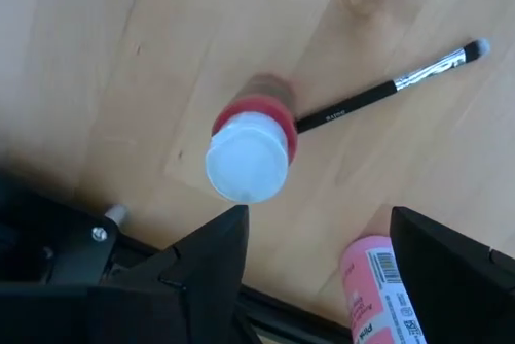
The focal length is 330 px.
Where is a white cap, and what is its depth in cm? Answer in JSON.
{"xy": [247, 159], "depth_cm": 10.7}
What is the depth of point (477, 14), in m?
0.18
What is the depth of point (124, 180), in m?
0.22
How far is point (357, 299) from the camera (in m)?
0.19
